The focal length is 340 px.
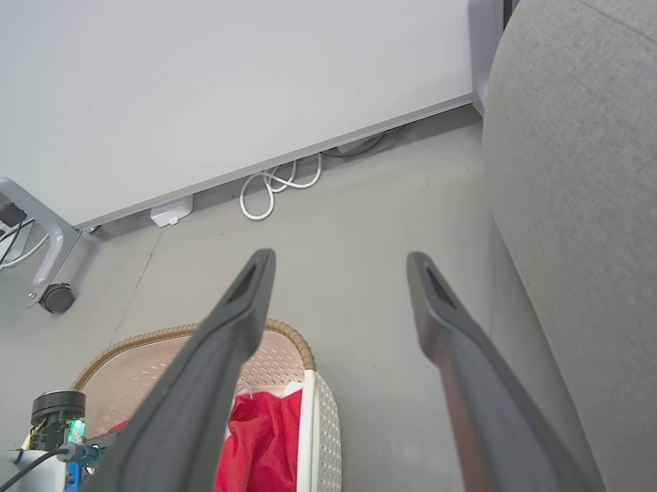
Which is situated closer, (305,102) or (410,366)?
(410,366)

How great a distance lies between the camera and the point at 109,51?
516 mm

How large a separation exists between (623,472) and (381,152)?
627 mm

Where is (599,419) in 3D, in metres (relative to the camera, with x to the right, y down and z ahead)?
(0.166, 0.107, 0.192)

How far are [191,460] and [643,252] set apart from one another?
0.182 m

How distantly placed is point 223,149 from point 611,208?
2.099 ft

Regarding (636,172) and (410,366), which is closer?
(636,172)

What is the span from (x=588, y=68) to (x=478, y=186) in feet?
1.341

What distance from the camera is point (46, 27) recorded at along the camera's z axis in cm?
48.5

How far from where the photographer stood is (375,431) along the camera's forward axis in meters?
0.390

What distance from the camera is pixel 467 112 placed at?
68.9cm

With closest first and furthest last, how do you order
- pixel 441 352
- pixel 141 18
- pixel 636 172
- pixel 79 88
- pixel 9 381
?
pixel 441 352 < pixel 636 172 < pixel 141 18 < pixel 79 88 < pixel 9 381

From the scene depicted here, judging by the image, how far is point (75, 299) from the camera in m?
0.751

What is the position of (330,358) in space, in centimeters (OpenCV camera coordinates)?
(0.2, 15.6, 46.4)

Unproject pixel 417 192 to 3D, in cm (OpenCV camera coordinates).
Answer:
(16.1, -9.8, 60.0)

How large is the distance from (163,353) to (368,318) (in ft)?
0.869

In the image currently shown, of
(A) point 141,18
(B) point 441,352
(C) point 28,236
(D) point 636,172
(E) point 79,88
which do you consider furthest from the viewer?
(C) point 28,236

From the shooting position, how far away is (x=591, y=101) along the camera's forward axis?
16.4 centimetres

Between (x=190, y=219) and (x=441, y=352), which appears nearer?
(x=441, y=352)

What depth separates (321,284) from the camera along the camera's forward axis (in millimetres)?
549

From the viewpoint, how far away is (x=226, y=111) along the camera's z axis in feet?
1.976

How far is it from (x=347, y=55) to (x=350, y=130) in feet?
0.454

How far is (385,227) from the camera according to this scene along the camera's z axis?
57.5cm
